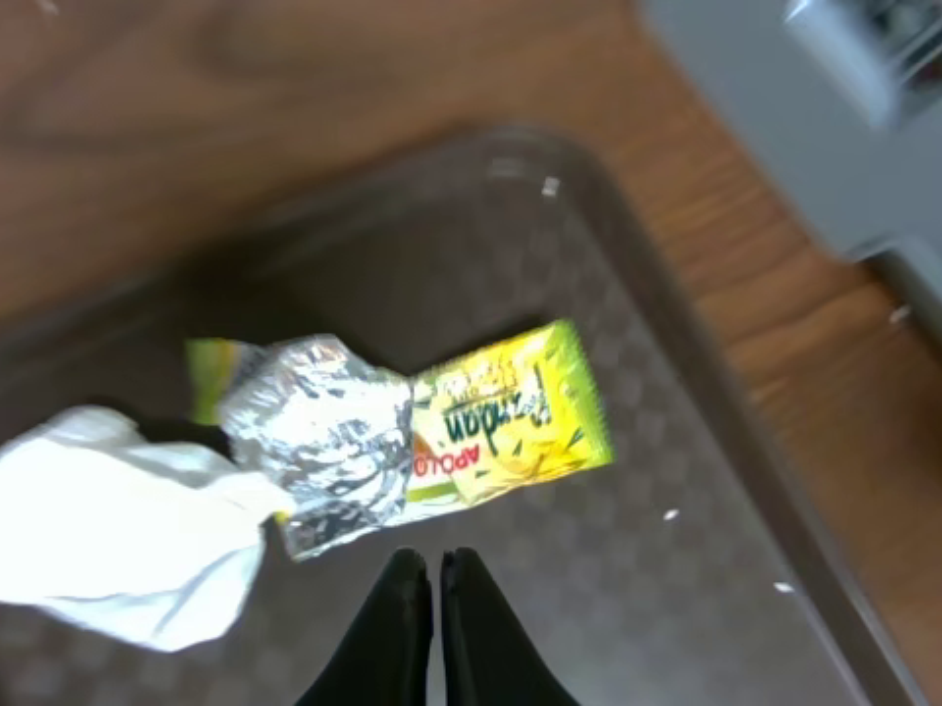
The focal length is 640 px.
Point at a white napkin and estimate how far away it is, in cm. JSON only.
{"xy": [97, 526], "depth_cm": 21.5}
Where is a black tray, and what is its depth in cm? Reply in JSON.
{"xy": [475, 244], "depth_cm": 27.0}
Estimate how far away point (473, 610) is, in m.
0.071
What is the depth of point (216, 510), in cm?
21.9
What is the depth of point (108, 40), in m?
0.277
